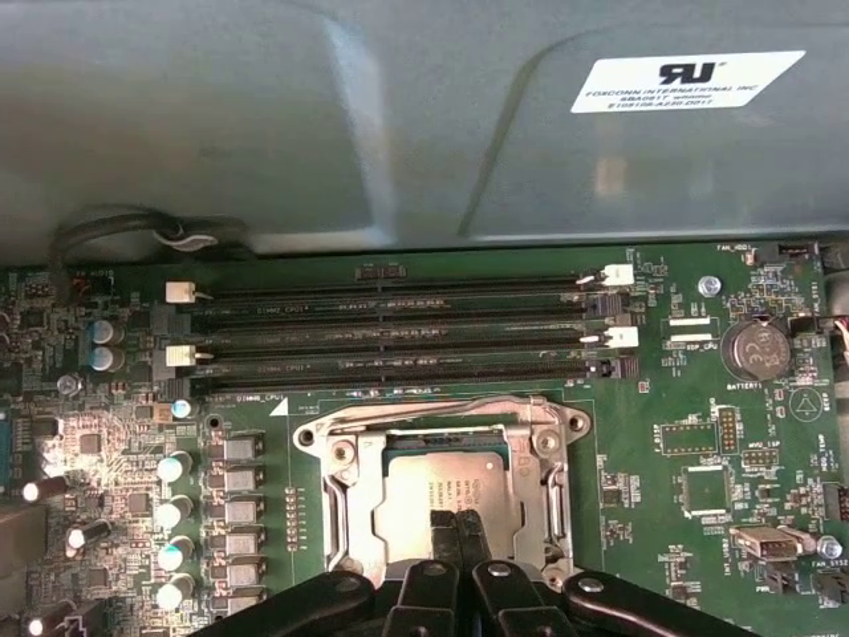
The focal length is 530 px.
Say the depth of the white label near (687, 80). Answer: Roughly 8 centimetres.
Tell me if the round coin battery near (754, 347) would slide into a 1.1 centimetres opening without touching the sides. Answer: No.
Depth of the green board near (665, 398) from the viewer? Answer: Roughly 19 centimetres.
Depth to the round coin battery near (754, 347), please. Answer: Roughly 18 centimetres.
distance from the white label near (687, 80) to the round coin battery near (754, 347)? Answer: Roughly 13 centimetres.
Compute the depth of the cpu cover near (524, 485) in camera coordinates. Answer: Roughly 17 centimetres.
